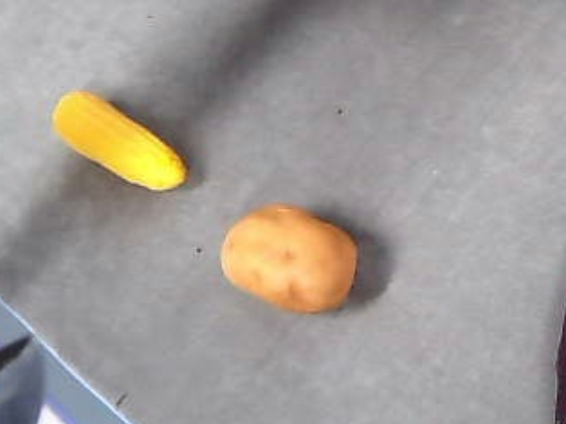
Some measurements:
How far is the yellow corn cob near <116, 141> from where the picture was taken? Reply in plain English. Depth: 60.1 centimetres.
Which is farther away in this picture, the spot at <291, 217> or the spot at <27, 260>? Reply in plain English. The spot at <27, 260> lies farther out.
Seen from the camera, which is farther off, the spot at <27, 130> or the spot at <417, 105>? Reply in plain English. the spot at <27, 130>
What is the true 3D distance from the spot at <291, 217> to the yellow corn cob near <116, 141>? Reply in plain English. Roughly 17.4 centimetres.
